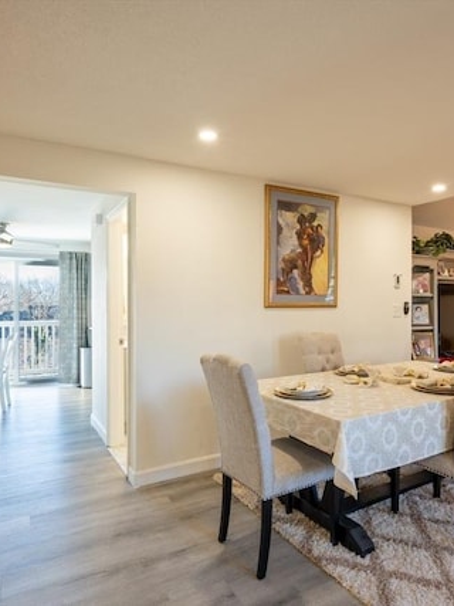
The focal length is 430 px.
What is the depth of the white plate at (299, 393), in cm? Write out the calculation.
Endpoints: (274, 394), (331, 393)
Actual size: about 30.8 cm
Apparent size = sqrt((331 - 274)^2 + (394 - 393)^2) = 57 px
Depth = focal length * actual size / apparent size = 430 * 30.8 / 57 = 232.4 cm
